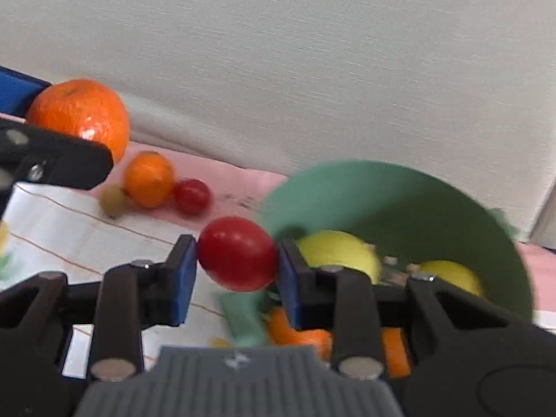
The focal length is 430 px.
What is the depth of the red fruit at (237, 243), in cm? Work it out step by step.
True size ~ 2.6 cm
Edge pixels: (237, 217), (237, 291)
Size in pixels = 291 - 217 = 74 px
Distance from the camera = focal length * true size / size in pixels = 430 * 2.6 / 74 = 15.1 cm
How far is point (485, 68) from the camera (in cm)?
36.1
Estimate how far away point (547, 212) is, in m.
0.386
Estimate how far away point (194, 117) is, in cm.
44.4
